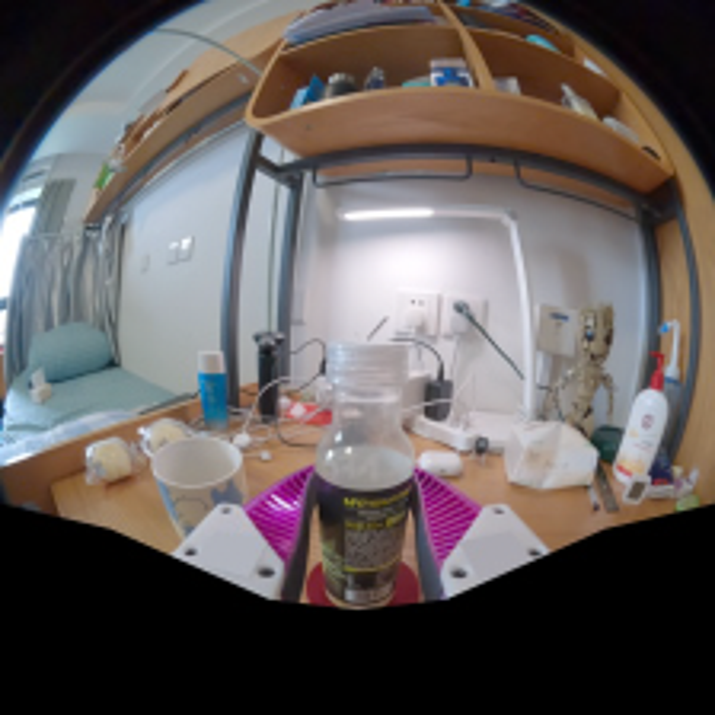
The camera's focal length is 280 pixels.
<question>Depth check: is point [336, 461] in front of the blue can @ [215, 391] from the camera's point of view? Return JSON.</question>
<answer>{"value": true}</answer>
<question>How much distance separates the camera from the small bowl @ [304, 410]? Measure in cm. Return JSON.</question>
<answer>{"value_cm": 52.8}</answer>
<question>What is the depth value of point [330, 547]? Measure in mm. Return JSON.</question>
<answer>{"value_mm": 129}</answer>
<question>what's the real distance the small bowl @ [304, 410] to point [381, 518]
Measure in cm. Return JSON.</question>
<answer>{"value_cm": 42.8}</answer>
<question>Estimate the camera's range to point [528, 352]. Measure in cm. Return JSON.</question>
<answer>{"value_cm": 42.4}</answer>
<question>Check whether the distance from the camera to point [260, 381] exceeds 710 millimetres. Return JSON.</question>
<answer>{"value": false}</answer>
